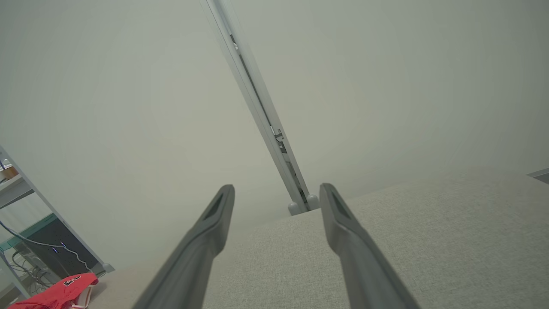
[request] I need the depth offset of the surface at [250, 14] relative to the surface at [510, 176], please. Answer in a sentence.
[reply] The surface at [250, 14] is more remote from the camera than the surface at [510, 176] by 0.23 m.
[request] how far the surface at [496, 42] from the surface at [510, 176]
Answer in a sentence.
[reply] The estimated distance from the surface at [510, 176] to the surface at [496, 42] is 0.43 m.
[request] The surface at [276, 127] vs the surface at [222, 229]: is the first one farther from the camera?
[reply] Yep.
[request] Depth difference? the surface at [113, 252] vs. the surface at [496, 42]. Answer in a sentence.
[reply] The depth gap between the surface at [496, 42] and the farther surface at [113, 252] is 0.46 m.
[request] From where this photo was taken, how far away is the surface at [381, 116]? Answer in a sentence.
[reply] The estimated depth of the surface at [381, 116] from the camera is 0.62 m.
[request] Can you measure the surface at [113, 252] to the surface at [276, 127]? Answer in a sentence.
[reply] The 3D distance between the surface at [113, 252] and the surface at [276, 127] comes to 0.96 m.
